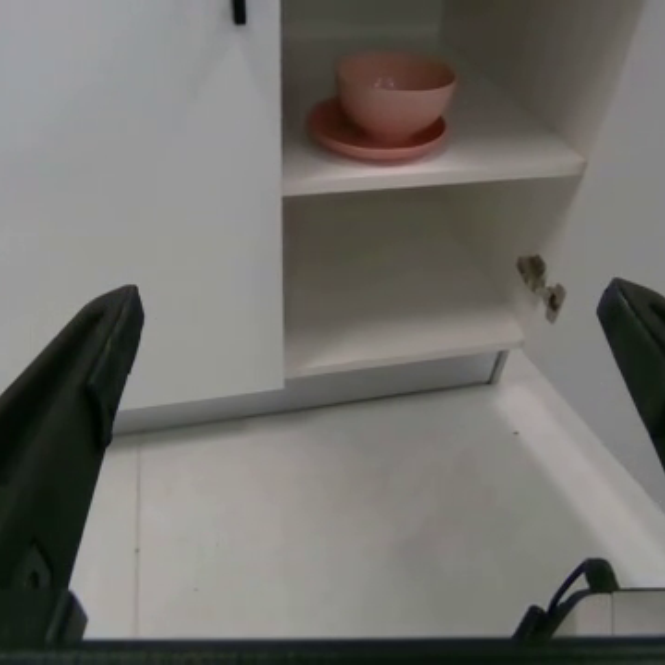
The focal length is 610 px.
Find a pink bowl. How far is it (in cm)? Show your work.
Pixel: (401, 108)
Edges: (340, 97), (451, 97)
Size in the image = 451 - 340 = 111 px
True size: about 12.5 cm
Depth = focal length * true size / size in the image = 610 * 12.5 / 111 = 68.7 cm
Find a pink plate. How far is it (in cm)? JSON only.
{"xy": [340, 137], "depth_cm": 68.8}
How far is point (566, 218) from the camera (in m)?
0.76
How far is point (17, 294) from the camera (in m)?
0.64
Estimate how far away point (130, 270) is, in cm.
64.0
